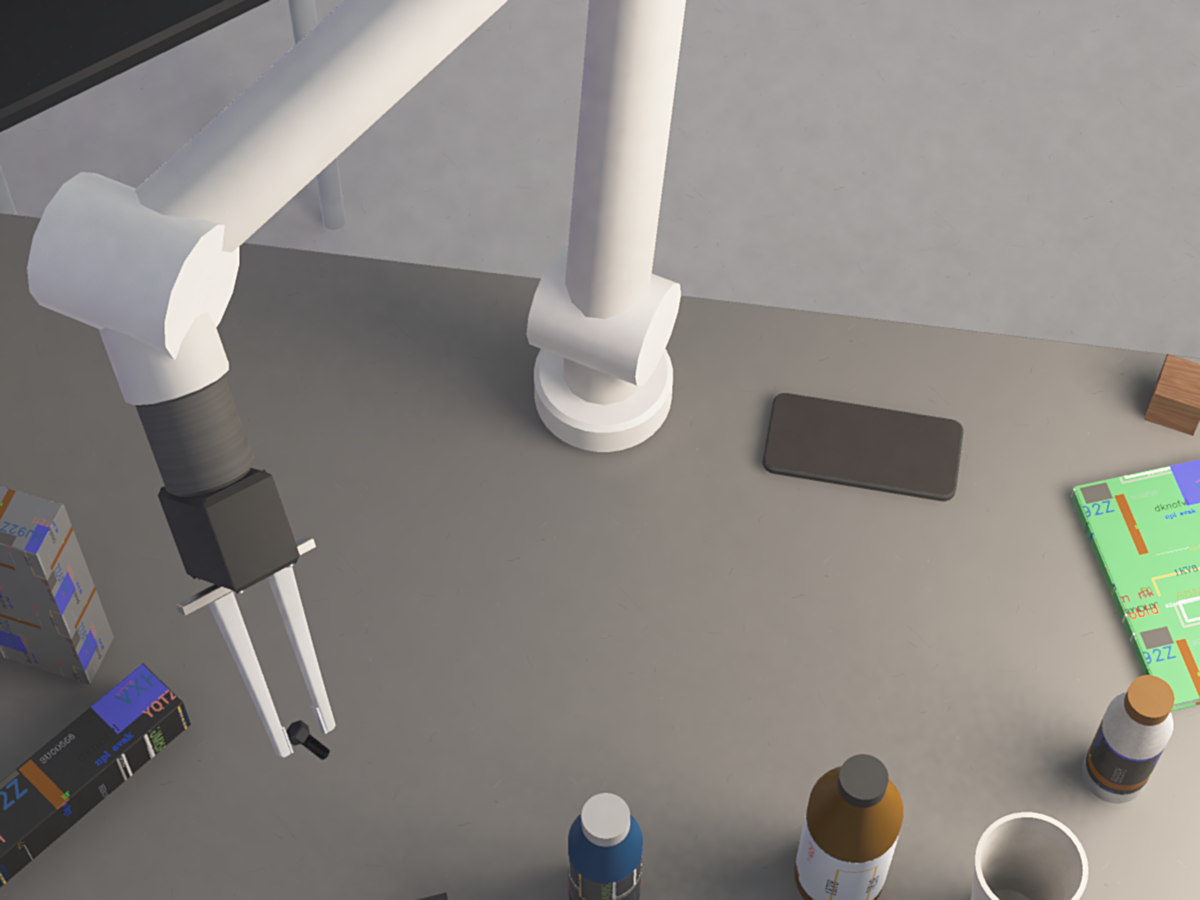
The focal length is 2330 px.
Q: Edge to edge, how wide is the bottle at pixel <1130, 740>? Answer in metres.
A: 0.04 meters
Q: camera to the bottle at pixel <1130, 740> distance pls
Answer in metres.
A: 1.51 meters
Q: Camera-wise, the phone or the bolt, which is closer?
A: The bolt
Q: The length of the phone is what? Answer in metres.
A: 0.14 meters
